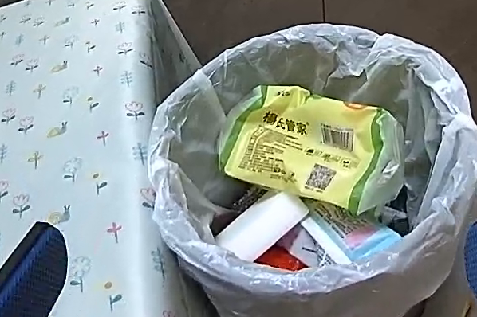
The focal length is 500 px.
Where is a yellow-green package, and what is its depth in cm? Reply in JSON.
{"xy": [287, 138], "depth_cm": 43.7}
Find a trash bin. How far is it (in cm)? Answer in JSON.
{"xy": [278, 315], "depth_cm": 31.3}
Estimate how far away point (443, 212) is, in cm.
29.9
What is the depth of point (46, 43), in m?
0.52
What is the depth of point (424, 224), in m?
0.29
